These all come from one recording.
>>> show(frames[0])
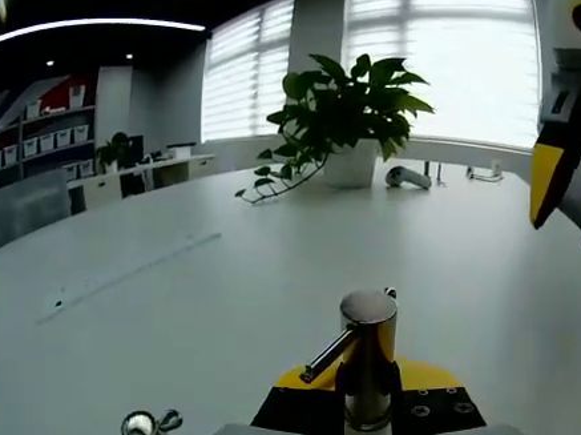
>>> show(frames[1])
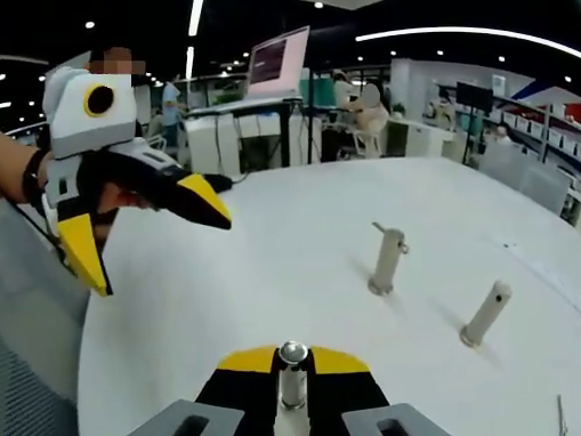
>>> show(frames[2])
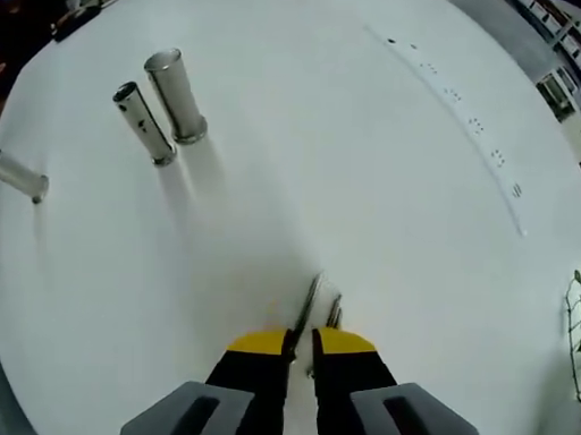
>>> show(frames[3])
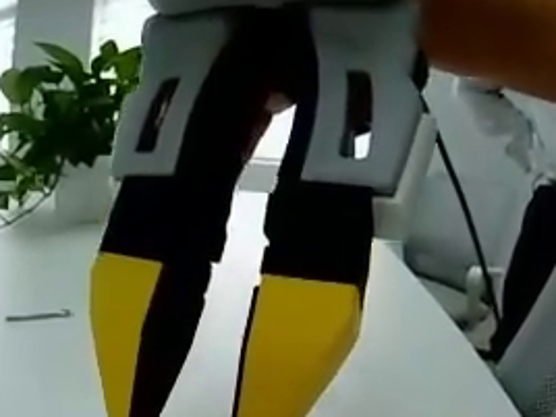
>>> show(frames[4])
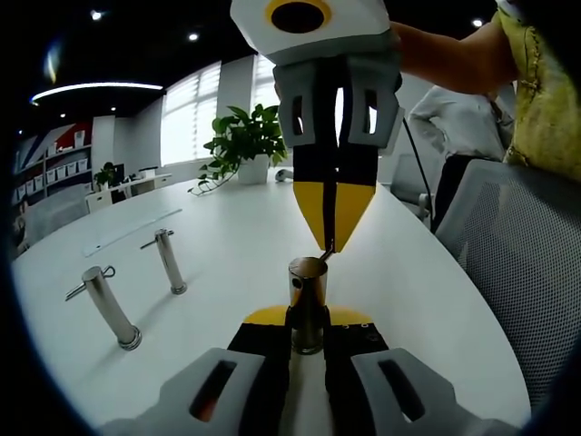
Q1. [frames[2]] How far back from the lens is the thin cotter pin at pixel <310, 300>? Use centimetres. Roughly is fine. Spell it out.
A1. thirteen centimetres

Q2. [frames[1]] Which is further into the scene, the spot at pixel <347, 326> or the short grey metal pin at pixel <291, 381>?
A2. the spot at pixel <347, 326>

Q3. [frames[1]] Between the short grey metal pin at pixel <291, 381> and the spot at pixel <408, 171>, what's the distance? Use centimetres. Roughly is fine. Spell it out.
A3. sixty-five centimetres

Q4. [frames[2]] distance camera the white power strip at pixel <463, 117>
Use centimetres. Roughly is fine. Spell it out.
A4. nineteen centimetres

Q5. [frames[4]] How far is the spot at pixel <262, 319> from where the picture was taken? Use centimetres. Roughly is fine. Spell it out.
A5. eight centimetres

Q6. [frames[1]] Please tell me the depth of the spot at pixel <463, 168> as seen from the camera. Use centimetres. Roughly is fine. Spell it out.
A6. seventy-eight centimetres

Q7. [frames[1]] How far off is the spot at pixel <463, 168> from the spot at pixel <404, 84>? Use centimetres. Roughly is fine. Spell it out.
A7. five hundred eighteen centimetres

